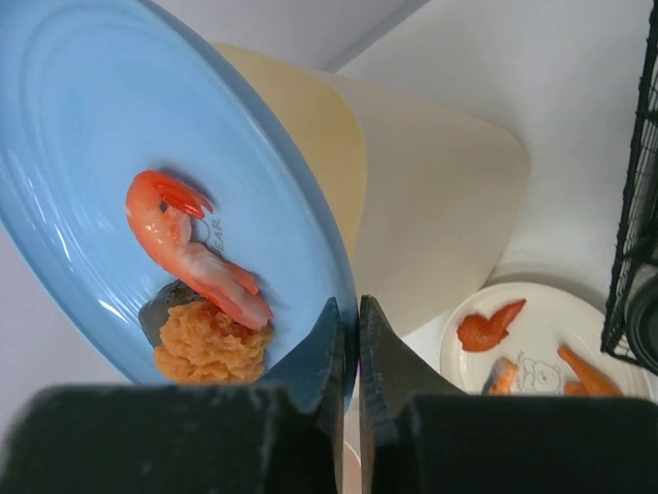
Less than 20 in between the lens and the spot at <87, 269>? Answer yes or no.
yes
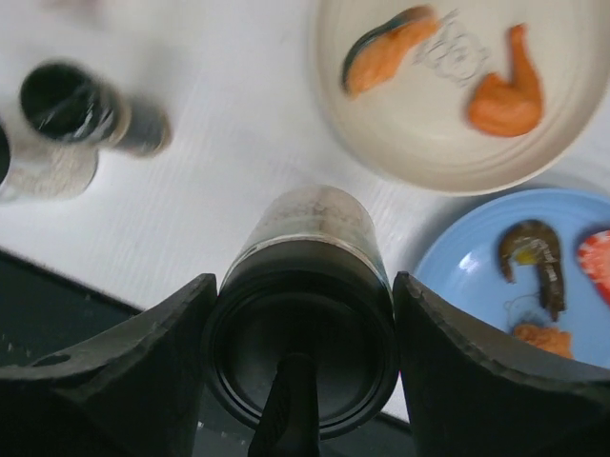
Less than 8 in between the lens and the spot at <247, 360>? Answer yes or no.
yes
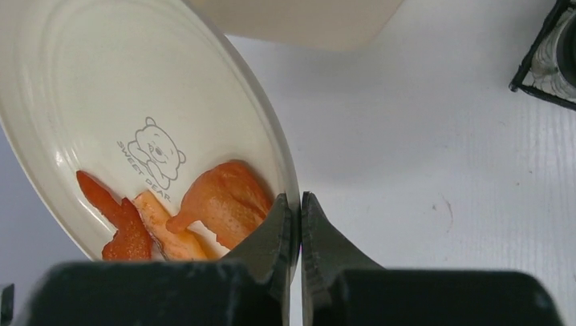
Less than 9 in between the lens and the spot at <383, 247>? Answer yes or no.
no
